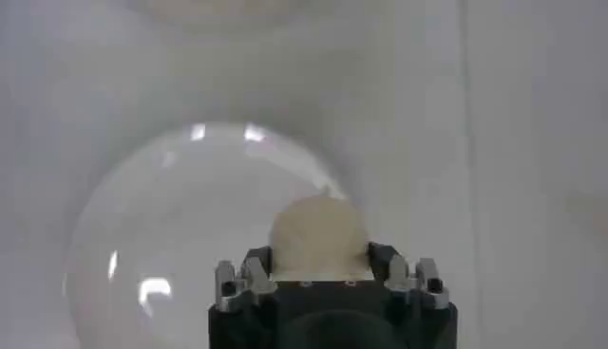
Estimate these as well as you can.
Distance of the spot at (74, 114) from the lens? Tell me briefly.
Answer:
Approximately 33.1 centimetres.
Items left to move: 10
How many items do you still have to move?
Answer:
I still have 10 items to move.
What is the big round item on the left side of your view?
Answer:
It looks like a shiny white plate.
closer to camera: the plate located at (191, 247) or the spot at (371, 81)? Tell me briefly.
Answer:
I'd say the plate located at (191, 247).
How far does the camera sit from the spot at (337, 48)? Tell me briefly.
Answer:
Somewhere near 40.5 centimetres.
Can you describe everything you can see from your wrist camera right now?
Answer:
I'm looking down at a pale, whitish surface with a thin line running along its right side. My black gripper is at the bottom, with a rounded cream-coloured object between its jaws. A shiny white round dish sits to the left, and part of another pale round shape shows at the top edge.
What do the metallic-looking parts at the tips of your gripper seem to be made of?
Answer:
Silver-coloured metal
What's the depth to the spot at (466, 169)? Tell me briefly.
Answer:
I'd estimate 44.3 centimetres.
